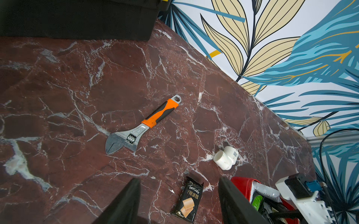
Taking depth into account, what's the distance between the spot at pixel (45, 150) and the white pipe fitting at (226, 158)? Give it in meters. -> 0.354m
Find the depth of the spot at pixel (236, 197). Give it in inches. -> 2.8in
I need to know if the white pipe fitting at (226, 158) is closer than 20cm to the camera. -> no
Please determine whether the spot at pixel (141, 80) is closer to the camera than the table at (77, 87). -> no
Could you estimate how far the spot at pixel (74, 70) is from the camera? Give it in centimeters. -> 25.3cm
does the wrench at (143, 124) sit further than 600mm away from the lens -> no
